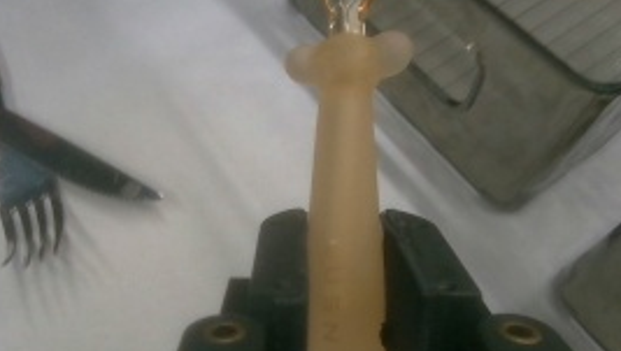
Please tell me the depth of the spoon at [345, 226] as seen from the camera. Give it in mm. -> 84 millimetres
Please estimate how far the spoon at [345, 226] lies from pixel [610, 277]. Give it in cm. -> 11.1 centimetres
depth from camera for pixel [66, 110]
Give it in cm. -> 22.4 centimetres
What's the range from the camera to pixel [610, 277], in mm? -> 152 millimetres
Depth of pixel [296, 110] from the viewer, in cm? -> 22.4 centimetres
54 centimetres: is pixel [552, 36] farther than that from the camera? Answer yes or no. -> no
